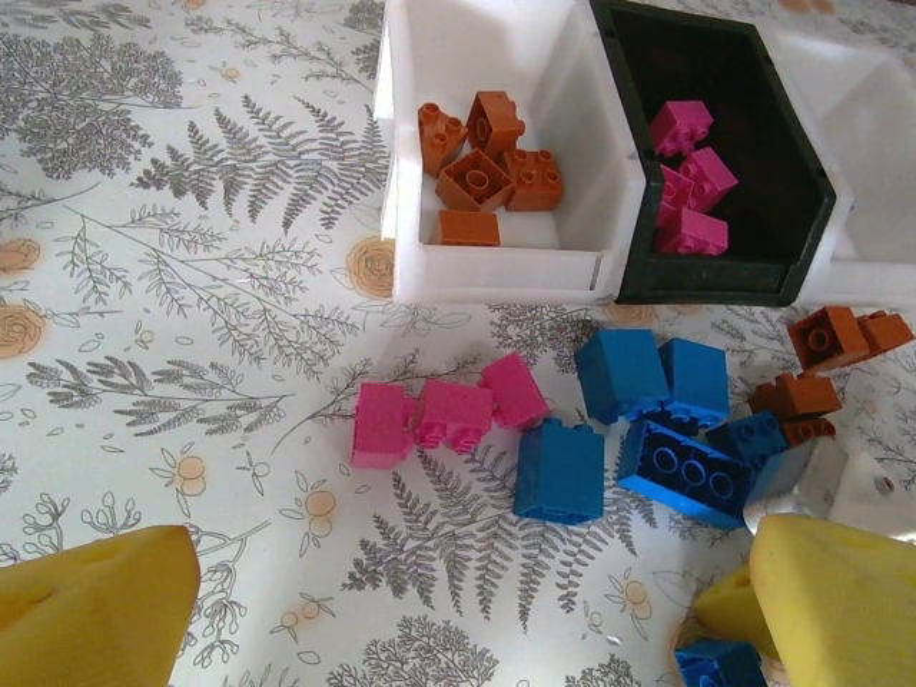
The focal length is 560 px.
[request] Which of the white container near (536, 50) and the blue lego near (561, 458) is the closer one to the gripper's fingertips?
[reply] blue lego
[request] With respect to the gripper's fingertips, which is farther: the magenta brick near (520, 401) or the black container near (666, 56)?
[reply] black container
